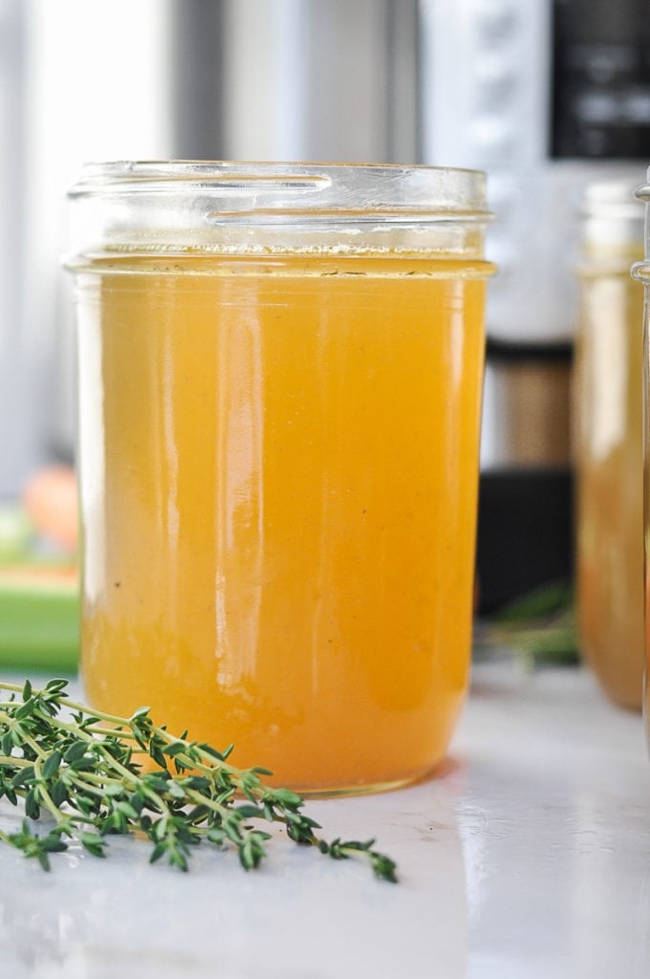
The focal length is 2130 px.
* **the jar lip at (294,186) real-world length:** 7.9 cm
* **object width the glass mason jar at (280,456):** 7.7 cm
* **the glass mason jar at (280,456)/the orange vegetable in background closer to camera:** the glass mason jar
* **the jar lip at (294,186) ↔ the glass mason jar at (280,456) distance:** 5.2 cm
